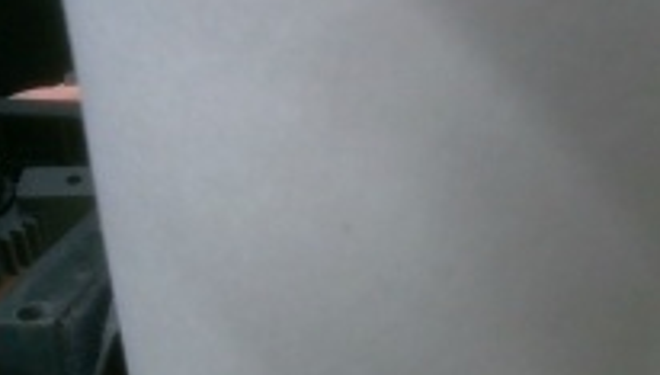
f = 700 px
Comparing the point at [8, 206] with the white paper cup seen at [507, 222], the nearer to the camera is the white paper cup seen at [507, 222].
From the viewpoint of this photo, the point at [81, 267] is 77 mm away.
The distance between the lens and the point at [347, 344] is 49 mm.
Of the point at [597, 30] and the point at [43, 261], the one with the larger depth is the point at [43, 261].
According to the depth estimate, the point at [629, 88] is 38 mm from the camera.
